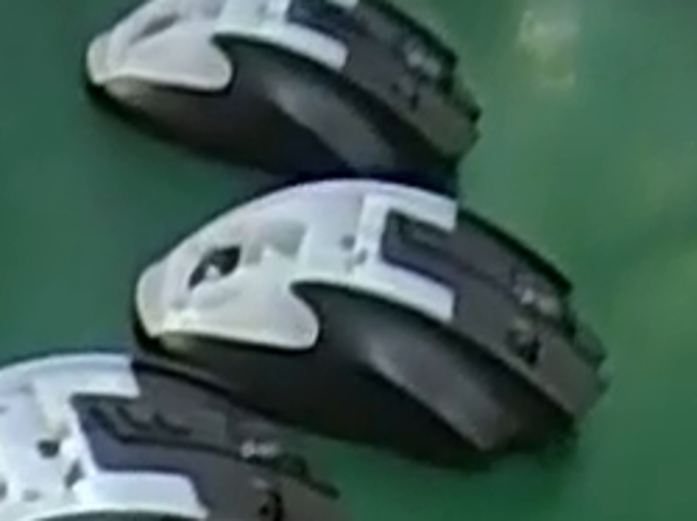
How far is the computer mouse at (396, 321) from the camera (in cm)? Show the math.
Edges: (139, 272), (601, 390)
True size ≈ 12.1 cm
Size in the image = √((601 - 139)² + (390 - 272)²) = 477 px
Focal length ≈ 2040 px
Distance from the camera = focal length · true size / size in the image = 2040 · 12.1 / 477 = 51.7 cm
